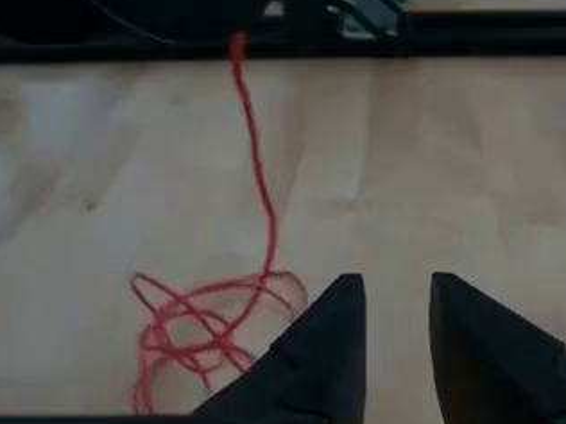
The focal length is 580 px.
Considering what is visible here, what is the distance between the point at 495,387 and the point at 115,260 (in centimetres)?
31.1

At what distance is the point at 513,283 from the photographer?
299mm

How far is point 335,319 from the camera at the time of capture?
80 millimetres

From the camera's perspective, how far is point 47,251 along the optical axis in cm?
36.5

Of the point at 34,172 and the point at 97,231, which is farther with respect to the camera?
the point at 34,172

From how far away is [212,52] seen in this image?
0.57 meters

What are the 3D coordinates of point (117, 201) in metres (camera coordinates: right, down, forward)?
(-0.109, -0.007, 0.400)

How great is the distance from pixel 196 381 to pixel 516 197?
221 millimetres

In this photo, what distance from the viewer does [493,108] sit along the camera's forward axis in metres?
0.45

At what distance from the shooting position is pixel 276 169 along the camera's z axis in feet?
1.34

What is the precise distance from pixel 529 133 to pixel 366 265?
0.608ft

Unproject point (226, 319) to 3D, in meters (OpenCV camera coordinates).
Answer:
(-0.028, 0.055, 0.304)

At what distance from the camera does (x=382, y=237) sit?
340 mm

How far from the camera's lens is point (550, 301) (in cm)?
28.6

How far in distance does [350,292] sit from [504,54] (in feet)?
1.63

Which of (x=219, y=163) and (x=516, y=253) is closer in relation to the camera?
(x=516, y=253)

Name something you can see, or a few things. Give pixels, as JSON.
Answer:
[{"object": "thin red cord", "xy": [253, 142]}]

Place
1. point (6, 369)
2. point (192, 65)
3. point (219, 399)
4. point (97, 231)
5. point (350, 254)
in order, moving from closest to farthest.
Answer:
1. point (219, 399)
2. point (6, 369)
3. point (350, 254)
4. point (97, 231)
5. point (192, 65)
